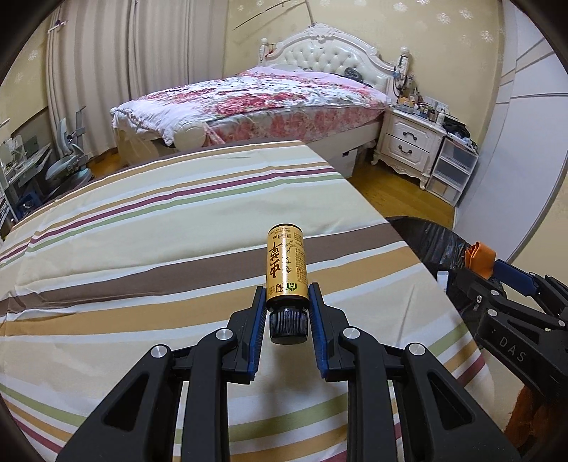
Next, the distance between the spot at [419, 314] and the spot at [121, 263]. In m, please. 0.282 m
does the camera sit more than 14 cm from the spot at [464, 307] yep
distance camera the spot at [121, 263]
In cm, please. 17.2 cm
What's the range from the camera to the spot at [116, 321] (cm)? 13.1 cm
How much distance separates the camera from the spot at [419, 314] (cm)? 15.2 cm
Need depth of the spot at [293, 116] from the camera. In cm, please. 79.0 cm
